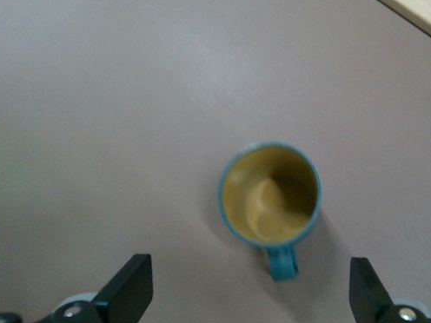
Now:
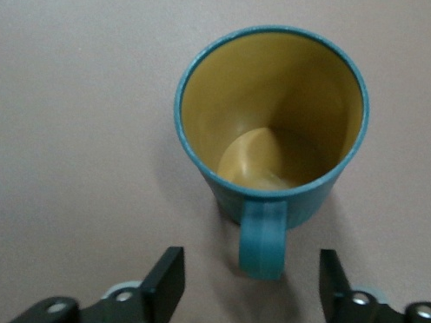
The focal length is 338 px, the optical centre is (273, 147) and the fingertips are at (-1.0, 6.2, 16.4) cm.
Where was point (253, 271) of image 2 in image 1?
[281, 281]
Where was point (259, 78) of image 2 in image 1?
[258, 163]
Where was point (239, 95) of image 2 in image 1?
[249, 173]
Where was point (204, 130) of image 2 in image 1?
[234, 202]
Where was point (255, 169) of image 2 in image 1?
[270, 208]
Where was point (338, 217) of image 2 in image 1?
[327, 225]
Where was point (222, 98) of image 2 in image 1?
[240, 180]
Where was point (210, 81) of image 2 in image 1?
[231, 179]
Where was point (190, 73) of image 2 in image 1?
[223, 181]
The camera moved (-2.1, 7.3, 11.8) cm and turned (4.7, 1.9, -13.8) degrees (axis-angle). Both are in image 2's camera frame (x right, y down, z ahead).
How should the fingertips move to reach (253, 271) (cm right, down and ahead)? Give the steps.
Same point in image 1: (281, 281)
Lens distortion: small
With the camera's turn undone = (281, 281) rotated by (-4.7, -1.9, 13.8) degrees = (233, 311)
Parallax in y = 311 - 271 = 40 px
Pixels from centre = 311 - 147 = 164 px
Depth = (focal length * move down - pixels from centre * move ahead) / parallax = (338 * 7.3 - 164 * 11.8) / 40 = (2467.4 - 1935.2) / 40 = 532.2 / 40 = 13.3 cm
Right of the camera = (x - centre x) * depth / focal length = (253 - 273) * 13.3 / 338 = -0.8 cm
Down from the camera = (y - centre y) * depth / focal length = (271 - 147) * 13.3 / 338 = 4.9 cm
From the fingertips = (right, down, depth) - fingertips = (-0.8, 4.9, 13.3) - (-1.0, 6.2, 16.4) = (0.2, -1.3, -3.1) cm
If I closed now, would that point be between the fingertips? maybe
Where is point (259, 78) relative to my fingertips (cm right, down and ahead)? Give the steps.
Same point in image 1: (258, 163)
Lens distortion: small
With the camera's turn undone = (258, 163) rotated by (-4.7, -1.9, 13.8) degrees = (240, 185)
Parallax in y = 185 - 78 = 107 px
Pixels from centre = 185 - 147 = 38 px
Depth = (focal length * move down - pixels from centre * move ahead) / parallax = (338 * 7.3 - 38 * 11.8) / 107 = (2467.4 - 448.4) / 107 = 2019 / 107 = 18.9 cm
Right of the camera = (x - centre x) * depth / focal length = (259 - 273) * 18.9 / 338 = -0.8 cm
Down from the camera = (y - centre y) * depth / focal length = (78 - 147) * 18.9 / 338 = -3.9 cm
From the fingertips = (right, down, depth) - fingertips = (-0.8, -3.9, 18.9) - (-1.0, 6.2, 16.4) = (0.2, -10.1, 2.5) cm
If I closed now, would that point be between the fingertips? no
